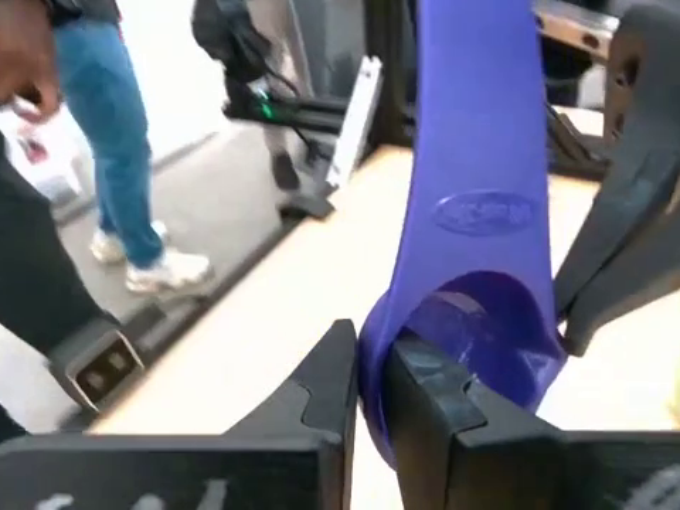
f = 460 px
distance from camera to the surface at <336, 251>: 17 inches
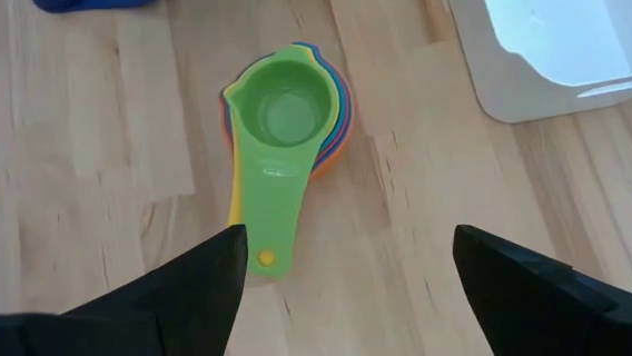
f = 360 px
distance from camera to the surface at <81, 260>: 10 inches
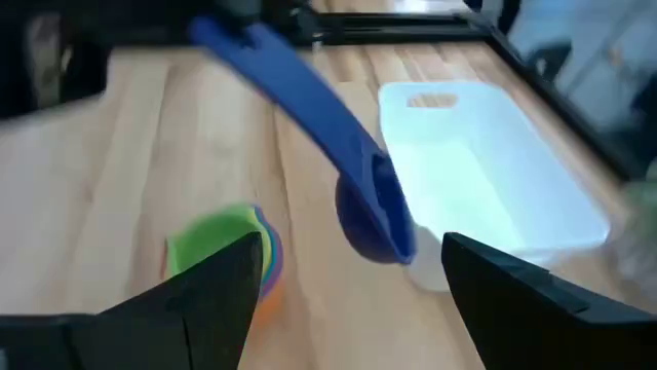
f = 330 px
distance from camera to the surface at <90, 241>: 11 inches
